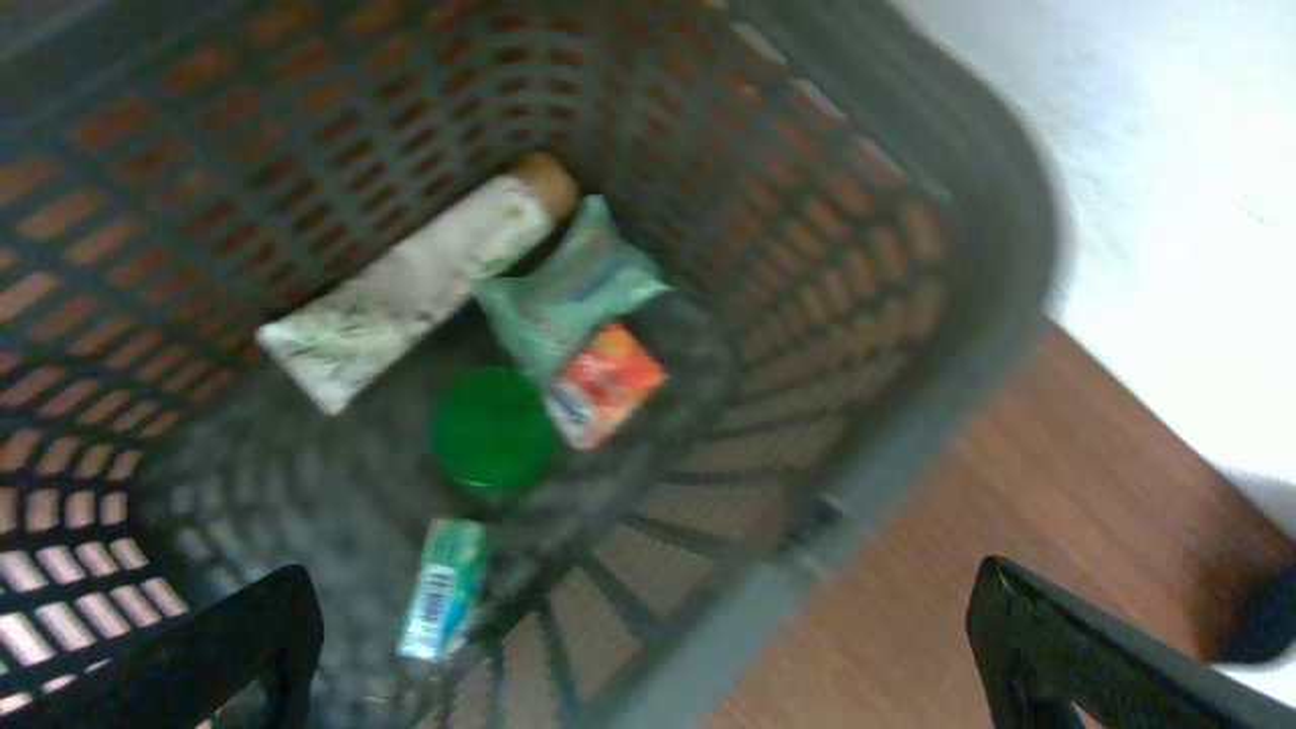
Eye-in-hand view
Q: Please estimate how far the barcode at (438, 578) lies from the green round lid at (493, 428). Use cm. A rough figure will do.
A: about 9 centimetres
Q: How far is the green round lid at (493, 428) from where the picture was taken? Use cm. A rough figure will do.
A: about 35 centimetres
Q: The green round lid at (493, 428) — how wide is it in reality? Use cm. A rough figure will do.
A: about 6 centimetres
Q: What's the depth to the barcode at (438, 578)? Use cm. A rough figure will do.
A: about 36 centimetres
